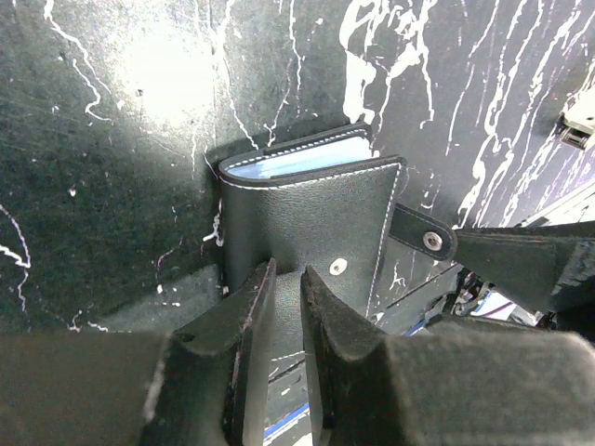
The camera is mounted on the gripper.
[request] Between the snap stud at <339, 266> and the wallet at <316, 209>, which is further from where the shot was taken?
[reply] the snap stud
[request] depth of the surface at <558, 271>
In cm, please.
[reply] about 17 cm
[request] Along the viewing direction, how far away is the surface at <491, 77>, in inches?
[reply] about 8 in
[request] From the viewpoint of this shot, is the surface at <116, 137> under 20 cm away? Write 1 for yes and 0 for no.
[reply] 1
